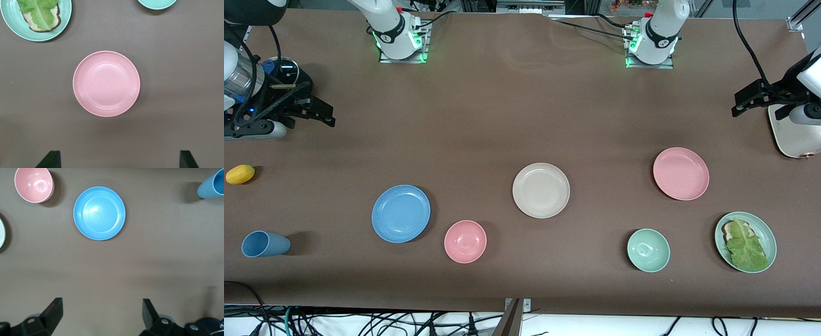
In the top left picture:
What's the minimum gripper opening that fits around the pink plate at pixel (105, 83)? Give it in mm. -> I'd put it at 198 mm.
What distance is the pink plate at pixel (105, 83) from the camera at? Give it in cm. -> It's about 61.7 cm away.
